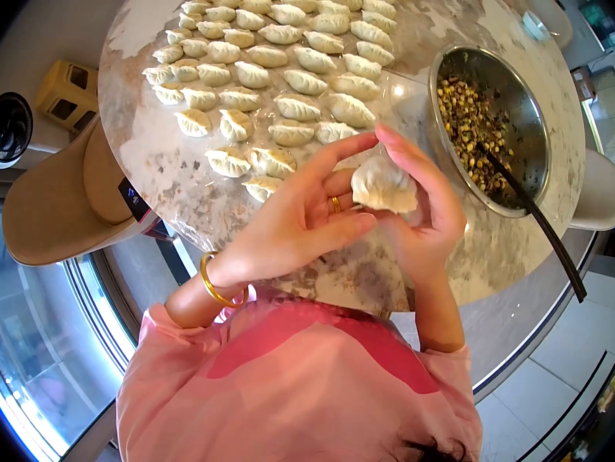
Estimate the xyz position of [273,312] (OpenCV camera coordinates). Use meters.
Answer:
(-0.041, 0.100, 0.276)

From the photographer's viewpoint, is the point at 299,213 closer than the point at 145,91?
Yes

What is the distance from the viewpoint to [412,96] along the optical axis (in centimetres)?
28.6

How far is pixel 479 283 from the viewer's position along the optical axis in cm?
31.1

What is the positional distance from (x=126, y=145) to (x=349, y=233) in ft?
1.251

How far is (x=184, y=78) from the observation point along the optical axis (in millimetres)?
272

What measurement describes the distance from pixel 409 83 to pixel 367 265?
282 millimetres

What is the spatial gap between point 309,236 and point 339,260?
0.159m

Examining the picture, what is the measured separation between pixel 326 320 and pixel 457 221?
19.4cm

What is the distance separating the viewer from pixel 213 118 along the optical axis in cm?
28.9

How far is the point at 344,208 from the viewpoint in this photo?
0.198m

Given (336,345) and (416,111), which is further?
(416,111)

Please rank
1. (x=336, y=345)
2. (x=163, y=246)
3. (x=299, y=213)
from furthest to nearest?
1. (x=163, y=246)
2. (x=336, y=345)
3. (x=299, y=213)

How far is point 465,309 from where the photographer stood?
1.125 m

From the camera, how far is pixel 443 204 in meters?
0.148

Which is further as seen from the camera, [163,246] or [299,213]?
[163,246]

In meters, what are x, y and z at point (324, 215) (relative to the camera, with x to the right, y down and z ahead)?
(0.014, -0.013, 0.195)

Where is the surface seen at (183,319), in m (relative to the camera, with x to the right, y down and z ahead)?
(-0.153, 0.109, 0.249)

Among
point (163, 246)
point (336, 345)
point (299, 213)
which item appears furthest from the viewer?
point (163, 246)

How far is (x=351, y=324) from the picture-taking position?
0.923 feet

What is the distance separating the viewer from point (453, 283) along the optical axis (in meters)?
0.309

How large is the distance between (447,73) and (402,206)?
0.266 metres

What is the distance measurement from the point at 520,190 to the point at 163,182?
0.507m
